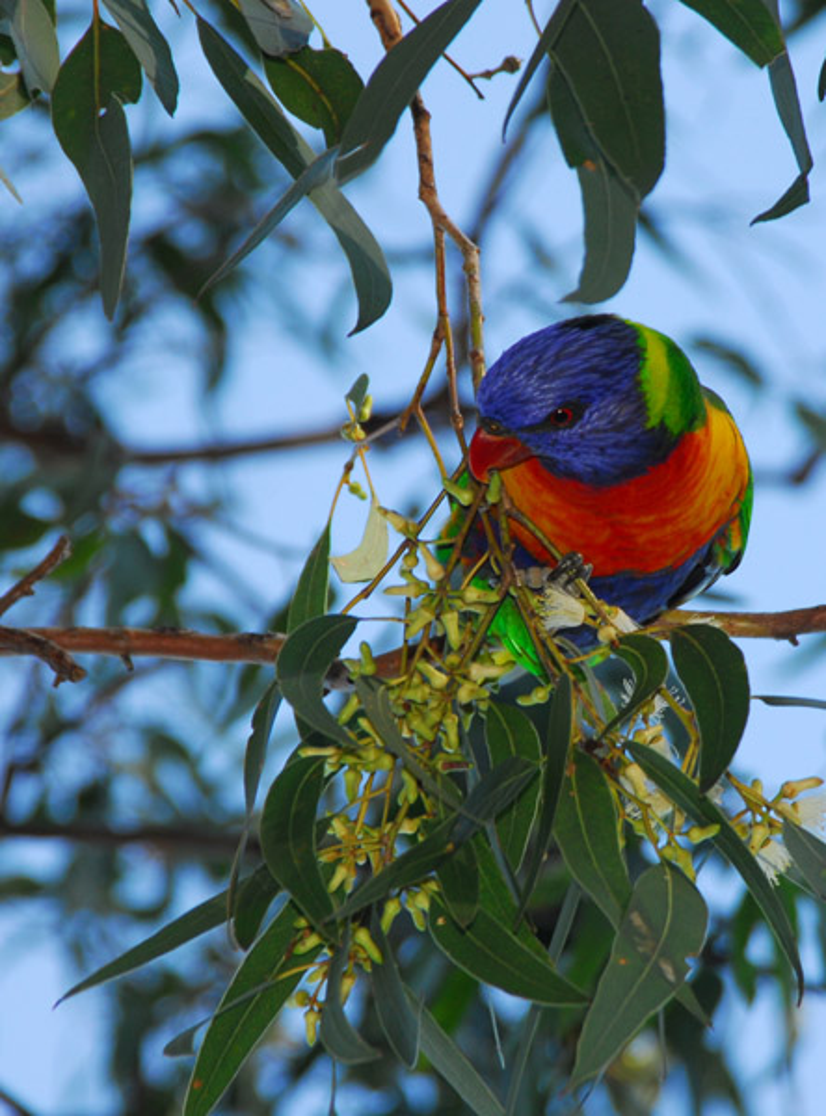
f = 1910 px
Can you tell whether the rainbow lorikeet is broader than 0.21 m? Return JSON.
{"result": false}

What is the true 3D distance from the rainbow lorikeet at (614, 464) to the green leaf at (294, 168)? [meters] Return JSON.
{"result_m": 0.149}

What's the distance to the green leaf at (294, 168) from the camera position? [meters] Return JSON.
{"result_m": 0.425}

